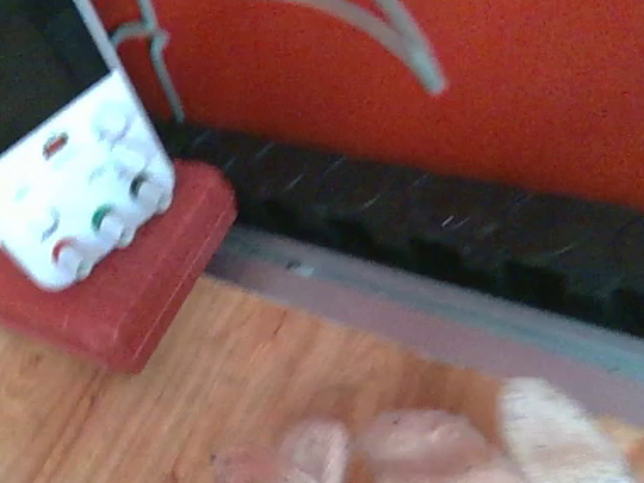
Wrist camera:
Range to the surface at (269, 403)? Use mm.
308
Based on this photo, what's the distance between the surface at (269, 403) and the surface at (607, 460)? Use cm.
14.7
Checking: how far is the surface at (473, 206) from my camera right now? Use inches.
12.6
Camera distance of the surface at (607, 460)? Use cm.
21.8
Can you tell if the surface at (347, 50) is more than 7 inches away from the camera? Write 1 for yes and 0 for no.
1
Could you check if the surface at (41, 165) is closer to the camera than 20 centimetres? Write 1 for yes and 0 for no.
0
